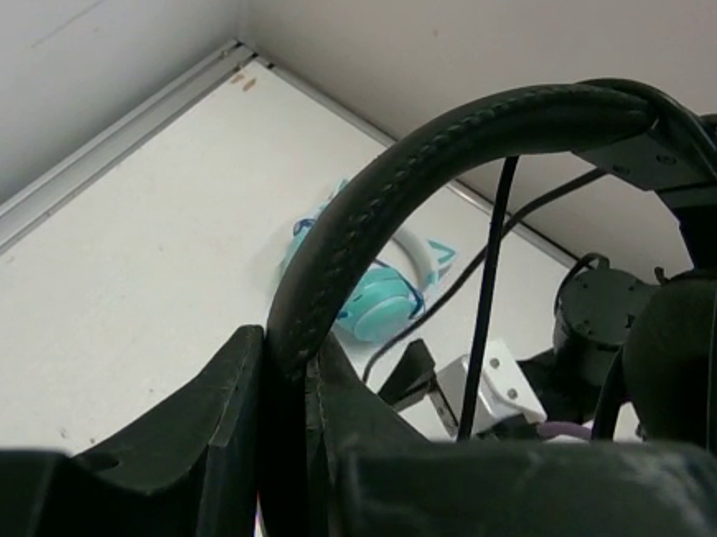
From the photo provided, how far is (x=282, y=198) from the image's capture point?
2.606 feet

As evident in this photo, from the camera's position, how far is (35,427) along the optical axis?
564 millimetres

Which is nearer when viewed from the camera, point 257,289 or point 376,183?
point 376,183

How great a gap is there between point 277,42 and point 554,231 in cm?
49.8

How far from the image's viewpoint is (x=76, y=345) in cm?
61.6

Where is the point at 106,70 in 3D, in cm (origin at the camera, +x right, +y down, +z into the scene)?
(-29.9, -23.6, 74.1)

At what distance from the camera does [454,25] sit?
81.4 centimetres

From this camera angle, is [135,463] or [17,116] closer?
[135,463]

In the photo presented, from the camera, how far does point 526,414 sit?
1.238 feet

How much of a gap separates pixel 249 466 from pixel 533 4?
0.75 m

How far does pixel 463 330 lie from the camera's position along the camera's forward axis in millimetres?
763

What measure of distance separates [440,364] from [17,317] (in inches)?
17.64

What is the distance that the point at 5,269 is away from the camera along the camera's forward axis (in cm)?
63.6

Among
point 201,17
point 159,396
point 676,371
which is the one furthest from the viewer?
point 201,17

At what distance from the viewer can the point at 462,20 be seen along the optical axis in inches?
31.71

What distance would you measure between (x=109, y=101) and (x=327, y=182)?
29.1 centimetres

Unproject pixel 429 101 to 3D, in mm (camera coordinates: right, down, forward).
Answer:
(97, -233, 907)

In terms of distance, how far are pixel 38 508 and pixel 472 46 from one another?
855 mm

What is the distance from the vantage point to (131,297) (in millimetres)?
661

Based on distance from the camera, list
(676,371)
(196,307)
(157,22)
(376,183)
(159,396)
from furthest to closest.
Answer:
(157,22) → (196,307) → (159,396) → (676,371) → (376,183)

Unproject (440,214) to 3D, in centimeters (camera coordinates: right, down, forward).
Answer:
(10.7, -7.1, 86.0)

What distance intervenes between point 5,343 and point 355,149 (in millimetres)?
498
